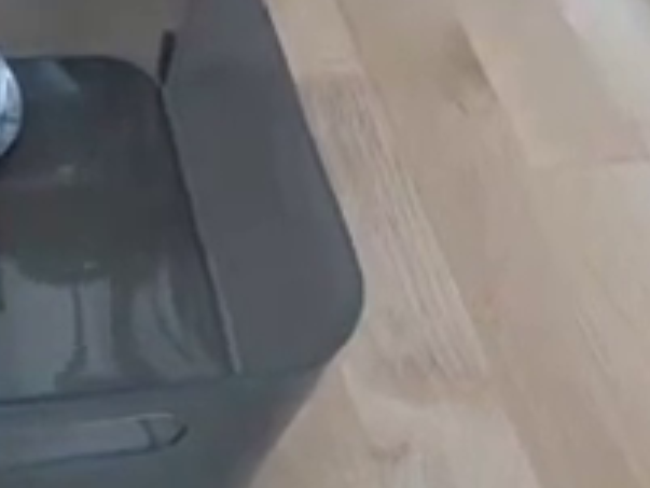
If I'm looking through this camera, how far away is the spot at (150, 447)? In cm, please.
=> 22.7 centimeters
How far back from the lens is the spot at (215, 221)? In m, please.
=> 0.320 meters
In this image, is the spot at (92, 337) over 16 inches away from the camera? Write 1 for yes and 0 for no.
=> 0
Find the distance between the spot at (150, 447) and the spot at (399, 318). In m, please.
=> 0.121 meters
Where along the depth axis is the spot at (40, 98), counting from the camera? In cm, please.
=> 35.2 centimeters
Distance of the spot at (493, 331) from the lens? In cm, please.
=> 33.4 centimeters
